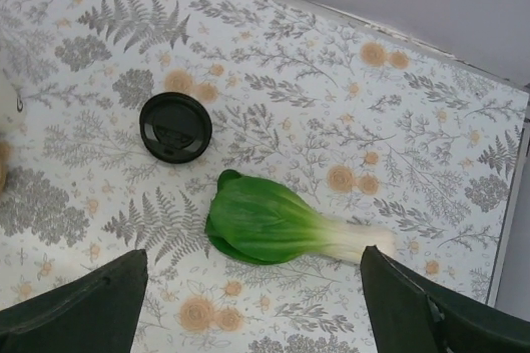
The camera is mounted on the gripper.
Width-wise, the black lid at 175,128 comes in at 0.090 m.
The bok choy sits 0.460 m from the camera.
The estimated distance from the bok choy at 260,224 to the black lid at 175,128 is 0.173 m.
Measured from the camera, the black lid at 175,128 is 0.511 m away.
